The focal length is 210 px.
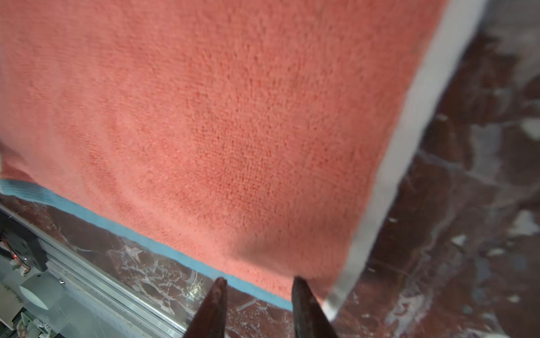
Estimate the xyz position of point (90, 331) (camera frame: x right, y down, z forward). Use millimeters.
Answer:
(-326, 275, 374)

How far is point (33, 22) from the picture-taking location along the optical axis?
0.08 meters

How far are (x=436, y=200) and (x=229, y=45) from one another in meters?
0.08

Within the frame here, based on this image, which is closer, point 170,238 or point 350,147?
point 350,147

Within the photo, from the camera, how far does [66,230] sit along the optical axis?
0.20 metres

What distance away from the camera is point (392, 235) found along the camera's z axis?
83mm

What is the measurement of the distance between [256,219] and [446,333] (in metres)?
0.09

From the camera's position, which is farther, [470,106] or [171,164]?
[171,164]

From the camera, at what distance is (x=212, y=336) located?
0.218 feet

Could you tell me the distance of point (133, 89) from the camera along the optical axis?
0.08 meters

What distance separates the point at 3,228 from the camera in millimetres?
243

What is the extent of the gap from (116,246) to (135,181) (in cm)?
10.4

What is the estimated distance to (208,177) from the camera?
90mm

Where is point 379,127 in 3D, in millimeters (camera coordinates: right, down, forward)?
(32, -11, 65)

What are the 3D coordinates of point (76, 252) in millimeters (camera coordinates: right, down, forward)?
(-209, 84, 220)

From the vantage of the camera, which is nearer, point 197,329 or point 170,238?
point 197,329

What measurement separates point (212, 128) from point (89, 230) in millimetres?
184

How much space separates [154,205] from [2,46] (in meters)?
0.10

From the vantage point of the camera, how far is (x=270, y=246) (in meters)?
0.10

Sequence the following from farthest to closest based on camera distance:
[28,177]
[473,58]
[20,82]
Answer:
[28,177]
[20,82]
[473,58]

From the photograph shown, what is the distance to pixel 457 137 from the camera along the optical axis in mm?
63

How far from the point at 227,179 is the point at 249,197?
0.01 m

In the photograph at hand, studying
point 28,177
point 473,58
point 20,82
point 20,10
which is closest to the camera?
point 473,58
